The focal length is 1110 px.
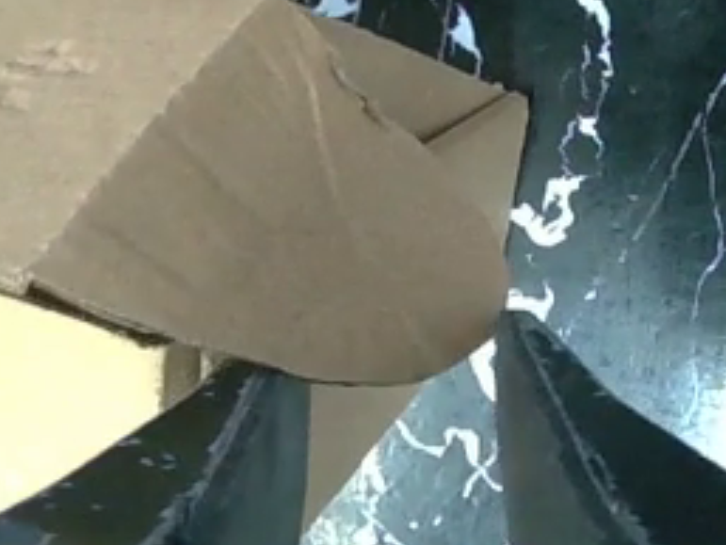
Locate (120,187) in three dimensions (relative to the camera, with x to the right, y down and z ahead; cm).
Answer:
(-2.8, -1.0, 12.7)

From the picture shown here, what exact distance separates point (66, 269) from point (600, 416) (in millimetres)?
59

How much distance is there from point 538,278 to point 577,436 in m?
0.231

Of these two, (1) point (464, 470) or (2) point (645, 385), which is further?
(1) point (464, 470)

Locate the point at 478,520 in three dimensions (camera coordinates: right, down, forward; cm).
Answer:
(3.6, 7.6, 34.8)

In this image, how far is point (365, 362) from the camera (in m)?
0.160

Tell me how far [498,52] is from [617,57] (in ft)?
0.113

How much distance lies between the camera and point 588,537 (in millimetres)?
77

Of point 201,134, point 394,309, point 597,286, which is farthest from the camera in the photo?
point 597,286

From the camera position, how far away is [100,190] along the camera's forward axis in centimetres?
12.6

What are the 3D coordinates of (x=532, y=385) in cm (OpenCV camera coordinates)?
(1.7, 1.1, 11.4)

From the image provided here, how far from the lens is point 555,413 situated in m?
0.104

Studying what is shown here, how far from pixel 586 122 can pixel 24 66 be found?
0.657ft

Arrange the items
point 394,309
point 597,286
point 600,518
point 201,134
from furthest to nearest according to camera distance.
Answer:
point 597,286
point 394,309
point 201,134
point 600,518

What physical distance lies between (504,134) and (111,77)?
16.6 centimetres

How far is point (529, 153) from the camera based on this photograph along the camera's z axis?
1.048ft

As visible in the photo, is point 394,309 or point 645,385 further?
point 645,385

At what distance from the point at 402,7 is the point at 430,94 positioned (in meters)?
0.081

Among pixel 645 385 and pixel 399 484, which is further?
pixel 399 484

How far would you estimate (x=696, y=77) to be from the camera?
0.299 metres

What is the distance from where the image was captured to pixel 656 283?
315 millimetres

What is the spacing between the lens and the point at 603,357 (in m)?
0.324

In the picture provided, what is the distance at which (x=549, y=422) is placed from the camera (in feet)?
0.334
